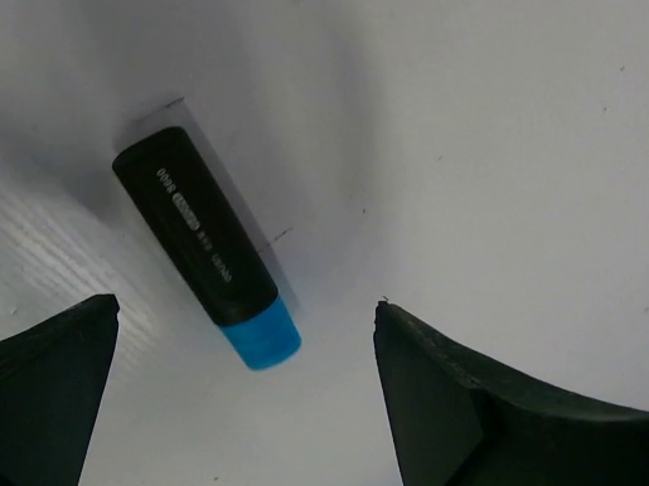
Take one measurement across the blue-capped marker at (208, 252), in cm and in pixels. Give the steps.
Physical size: about 2.6 cm
Endpoints: (178, 271), (244, 230)
Apparent size = sqrt((244 - 178)^2 + (271 - 230)^2) = 78 px
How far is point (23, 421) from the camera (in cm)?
9.4
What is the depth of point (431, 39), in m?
0.155
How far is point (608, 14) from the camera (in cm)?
16.8
